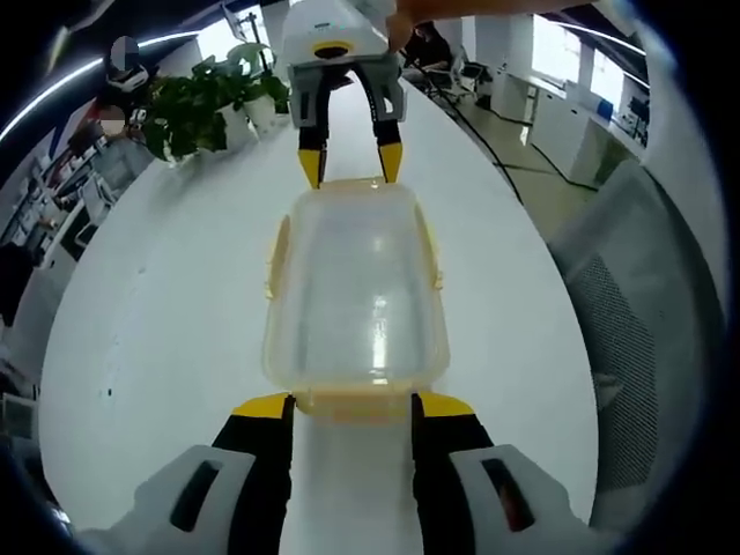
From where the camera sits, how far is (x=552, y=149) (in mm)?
1661

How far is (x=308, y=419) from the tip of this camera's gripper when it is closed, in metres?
0.089

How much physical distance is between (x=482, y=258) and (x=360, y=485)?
247mm

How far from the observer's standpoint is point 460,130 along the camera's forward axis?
450 millimetres

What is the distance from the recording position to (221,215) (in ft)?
1.122

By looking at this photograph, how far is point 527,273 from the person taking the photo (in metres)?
0.228

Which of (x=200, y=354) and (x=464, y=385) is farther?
(x=200, y=354)

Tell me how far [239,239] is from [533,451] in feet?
1.338

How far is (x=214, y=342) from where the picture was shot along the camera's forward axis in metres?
0.218

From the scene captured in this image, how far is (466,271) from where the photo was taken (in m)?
0.238

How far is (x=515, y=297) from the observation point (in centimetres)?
21.5

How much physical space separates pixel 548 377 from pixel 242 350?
0.292m

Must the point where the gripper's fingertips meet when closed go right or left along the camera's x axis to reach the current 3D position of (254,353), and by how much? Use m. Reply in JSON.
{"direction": "left", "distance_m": 0.101}

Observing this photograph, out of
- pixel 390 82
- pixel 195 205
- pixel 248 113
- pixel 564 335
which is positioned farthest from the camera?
pixel 248 113

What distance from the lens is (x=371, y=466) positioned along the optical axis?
147 millimetres

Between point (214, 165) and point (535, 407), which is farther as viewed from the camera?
point (214, 165)

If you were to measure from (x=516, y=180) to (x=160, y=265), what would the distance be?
220.0 cm

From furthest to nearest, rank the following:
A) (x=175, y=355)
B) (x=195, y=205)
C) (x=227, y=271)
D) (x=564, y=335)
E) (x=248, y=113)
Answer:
(x=248, y=113)
(x=195, y=205)
(x=227, y=271)
(x=175, y=355)
(x=564, y=335)

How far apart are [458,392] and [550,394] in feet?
0.310

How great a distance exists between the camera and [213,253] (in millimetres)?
293

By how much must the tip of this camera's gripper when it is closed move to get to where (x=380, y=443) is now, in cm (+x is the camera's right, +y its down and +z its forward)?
(1.5, 7.4, 3.3)

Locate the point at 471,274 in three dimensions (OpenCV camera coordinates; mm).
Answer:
(110, -6, 236)

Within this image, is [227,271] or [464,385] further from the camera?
[227,271]

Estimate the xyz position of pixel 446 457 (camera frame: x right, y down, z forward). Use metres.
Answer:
(0.025, 0.054, 0.058)

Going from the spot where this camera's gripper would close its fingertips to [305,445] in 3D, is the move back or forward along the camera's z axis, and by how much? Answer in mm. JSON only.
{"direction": "forward", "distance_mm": 36}

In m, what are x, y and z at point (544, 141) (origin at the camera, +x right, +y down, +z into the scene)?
(1.887, -1.460, 1.736)

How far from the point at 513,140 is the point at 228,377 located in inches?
122.15
